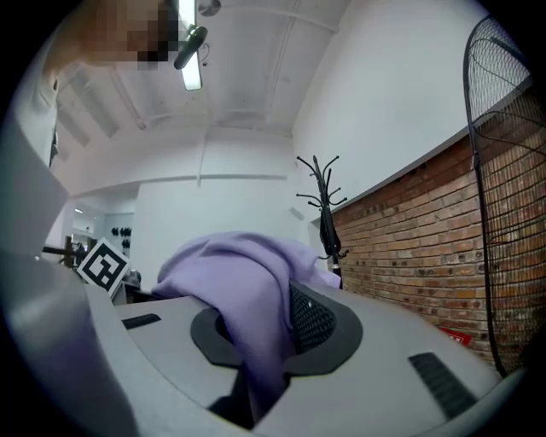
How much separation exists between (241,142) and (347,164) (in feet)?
5.388

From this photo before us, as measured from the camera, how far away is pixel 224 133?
71.72 inches

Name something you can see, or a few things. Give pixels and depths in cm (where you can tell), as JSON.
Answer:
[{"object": "coat rack", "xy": [322, 205], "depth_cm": 78.6}, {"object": "fabric", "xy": [248, 290]}]

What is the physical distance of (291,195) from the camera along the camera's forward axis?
175.3 centimetres

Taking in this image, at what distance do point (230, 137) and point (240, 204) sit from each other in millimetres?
1163

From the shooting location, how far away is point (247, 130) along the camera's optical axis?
6.282ft

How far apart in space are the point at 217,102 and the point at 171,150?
1.041m

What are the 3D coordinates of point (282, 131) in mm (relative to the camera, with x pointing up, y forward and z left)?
(1531, 2026, -112)

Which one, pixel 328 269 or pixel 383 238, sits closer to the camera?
pixel 383 238

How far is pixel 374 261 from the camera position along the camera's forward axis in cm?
81.7

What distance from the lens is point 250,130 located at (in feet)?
6.305

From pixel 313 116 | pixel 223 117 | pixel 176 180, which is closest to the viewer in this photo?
pixel 313 116

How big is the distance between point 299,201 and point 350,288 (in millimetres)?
1158

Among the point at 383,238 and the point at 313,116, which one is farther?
the point at 313,116

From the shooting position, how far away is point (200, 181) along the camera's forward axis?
1593mm

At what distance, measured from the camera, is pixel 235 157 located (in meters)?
1.743

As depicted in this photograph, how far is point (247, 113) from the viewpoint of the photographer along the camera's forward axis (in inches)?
70.40

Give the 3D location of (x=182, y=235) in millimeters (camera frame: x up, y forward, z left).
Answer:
(-230, 1380, 1169)
